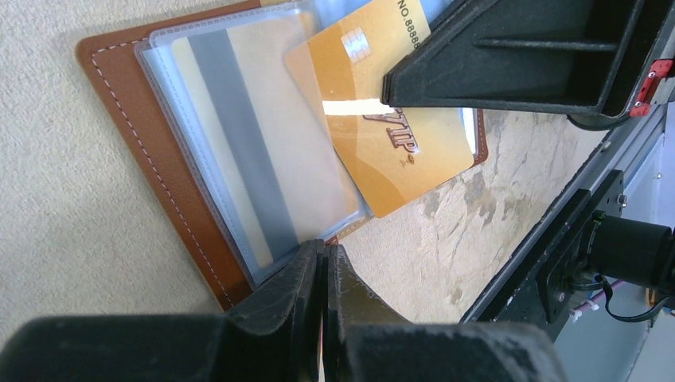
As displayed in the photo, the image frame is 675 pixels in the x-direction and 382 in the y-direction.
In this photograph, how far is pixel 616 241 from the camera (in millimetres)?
330

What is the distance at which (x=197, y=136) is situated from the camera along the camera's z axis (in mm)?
109

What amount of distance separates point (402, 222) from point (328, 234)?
2.18 inches

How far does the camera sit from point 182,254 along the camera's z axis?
12.1 cm

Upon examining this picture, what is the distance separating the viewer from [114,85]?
0.09m

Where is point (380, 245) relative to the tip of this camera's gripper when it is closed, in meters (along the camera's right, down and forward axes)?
(0.028, 0.003, 0.037)

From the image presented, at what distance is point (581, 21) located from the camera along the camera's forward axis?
0.12 metres

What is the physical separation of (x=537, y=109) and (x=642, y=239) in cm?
28.7

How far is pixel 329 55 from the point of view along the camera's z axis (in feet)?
0.42

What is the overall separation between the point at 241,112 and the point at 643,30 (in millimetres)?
138

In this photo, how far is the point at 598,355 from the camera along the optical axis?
52.4 centimetres

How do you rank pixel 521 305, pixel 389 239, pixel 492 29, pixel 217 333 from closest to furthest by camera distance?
pixel 217 333 → pixel 492 29 → pixel 389 239 → pixel 521 305

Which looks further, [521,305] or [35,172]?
[521,305]

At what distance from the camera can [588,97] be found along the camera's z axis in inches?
5.06

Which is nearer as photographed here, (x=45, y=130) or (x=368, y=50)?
(x=45, y=130)

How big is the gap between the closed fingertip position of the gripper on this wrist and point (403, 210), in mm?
62

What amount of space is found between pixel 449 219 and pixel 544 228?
0.17 metres

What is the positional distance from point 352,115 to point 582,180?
13.35 inches

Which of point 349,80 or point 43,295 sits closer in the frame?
point 43,295

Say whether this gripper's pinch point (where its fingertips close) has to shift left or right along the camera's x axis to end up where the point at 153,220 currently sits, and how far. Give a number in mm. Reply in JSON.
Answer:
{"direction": "left", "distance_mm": 55}

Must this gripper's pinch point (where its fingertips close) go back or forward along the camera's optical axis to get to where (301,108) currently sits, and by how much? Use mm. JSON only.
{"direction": "back", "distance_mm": 18}

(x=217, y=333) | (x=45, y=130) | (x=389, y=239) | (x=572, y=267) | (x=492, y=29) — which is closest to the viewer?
(x=217, y=333)

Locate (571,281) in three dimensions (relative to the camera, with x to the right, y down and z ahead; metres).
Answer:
(0.233, 0.089, 0.345)

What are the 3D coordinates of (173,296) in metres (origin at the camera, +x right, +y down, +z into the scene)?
(-0.061, 0.037, 0.122)

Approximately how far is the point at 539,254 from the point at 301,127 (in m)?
0.28

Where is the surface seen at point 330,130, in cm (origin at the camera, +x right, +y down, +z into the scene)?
(-0.5, -2.6, 14.0)

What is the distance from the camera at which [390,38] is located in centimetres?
13.0
